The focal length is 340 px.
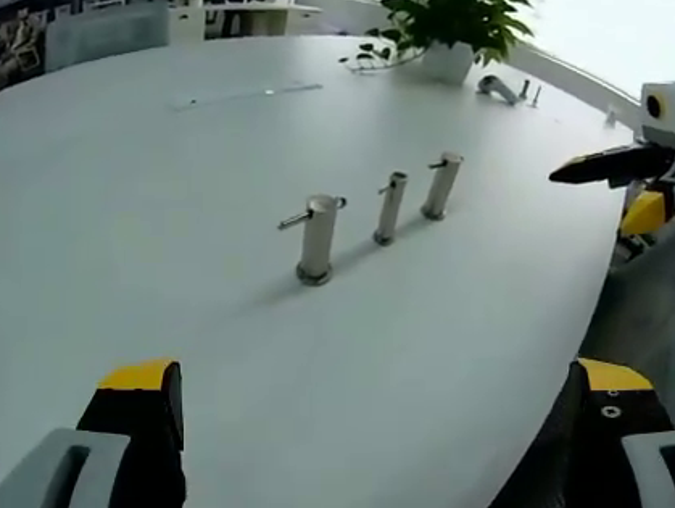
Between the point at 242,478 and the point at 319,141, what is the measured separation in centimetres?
37.9

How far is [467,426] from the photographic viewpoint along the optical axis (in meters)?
0.18

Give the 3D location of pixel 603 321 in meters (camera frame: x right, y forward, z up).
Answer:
(0.263, 0.262, -0.077)

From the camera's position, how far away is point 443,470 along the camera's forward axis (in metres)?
0.15

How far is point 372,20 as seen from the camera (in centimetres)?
273.9

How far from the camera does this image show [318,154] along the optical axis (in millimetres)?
390

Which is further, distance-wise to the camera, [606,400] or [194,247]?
[194,247]

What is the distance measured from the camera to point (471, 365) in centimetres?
20.9

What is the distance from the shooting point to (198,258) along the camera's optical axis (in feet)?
0.81

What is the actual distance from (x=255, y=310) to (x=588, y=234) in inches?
15.81

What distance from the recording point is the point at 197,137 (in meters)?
0.39

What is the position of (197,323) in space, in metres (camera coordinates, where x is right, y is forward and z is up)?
(-0.092, 0.207, -0.047)

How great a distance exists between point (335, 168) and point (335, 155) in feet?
0.10

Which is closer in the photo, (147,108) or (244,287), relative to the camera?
(244,287)

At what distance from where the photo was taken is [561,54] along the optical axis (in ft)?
5.48

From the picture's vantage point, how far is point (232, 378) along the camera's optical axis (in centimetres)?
18.4

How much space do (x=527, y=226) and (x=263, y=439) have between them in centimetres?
33.8

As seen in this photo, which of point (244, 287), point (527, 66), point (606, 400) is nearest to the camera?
point (606, 400)

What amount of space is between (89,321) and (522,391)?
0.30 metres

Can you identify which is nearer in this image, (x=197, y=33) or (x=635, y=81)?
(x=635, y=81)

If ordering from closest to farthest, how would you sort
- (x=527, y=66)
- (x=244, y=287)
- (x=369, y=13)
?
(x=244, y=287), (x=527, y=66), (x=369, y=13)

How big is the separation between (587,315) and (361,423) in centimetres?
22.9

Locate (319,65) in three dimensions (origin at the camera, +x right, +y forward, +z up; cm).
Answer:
(-5.1, 73.6, 45.4)
